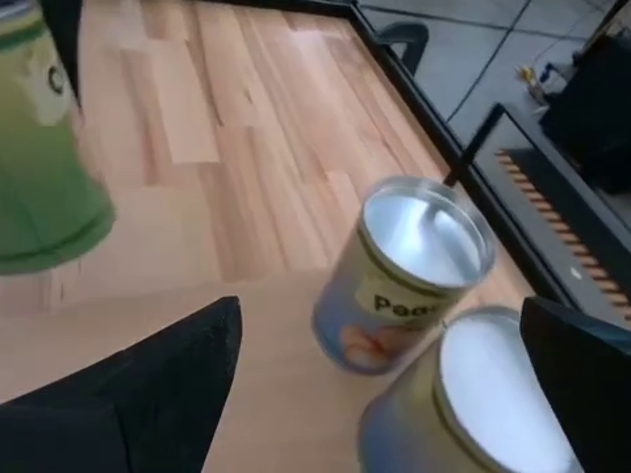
**Question:** Does the surface at (x=234, y=57) fall at a range of less than 100 centimetres from the camera? Yes or no?
**Answer:** Yes

**Question:** Does the surface at (x=506, y=166) fall at a range of less than 300 centimetres from the camera? Yes or no?
**Answer:** Yes

**Question:** Does the surface at (x=209, y=400) fall at a range of less than 14 centimetres from the camera? Yes or no?
**Answer:** Yes

**Question:** Does the surface at (x=126, y=71) fall at a range of less than 88 centimetres from the camera? Yes or no?
**Answer:** Yes

**Question:** Does the surface at (x=349, y=384) fall at a range of less than 10 centimetres from the camera? Yes or no?
**Answer:** No

**Question:** Does the surface at (x=249, y=438) fall at a range of less than 50 centimetres from the camera? Yes or no?
**Answer:** Yes

**Question:** What's the camera depth reading for the surface at (x=230, y=103)? Answer in cm.
**Answer:** About 45.4 centimetres

**Question:** Tell me how far it is between the surface at (x=126, y=71) and the surface at (x=209, y=400). Answer in cm.
**Answer:** About 44.3 centimetres

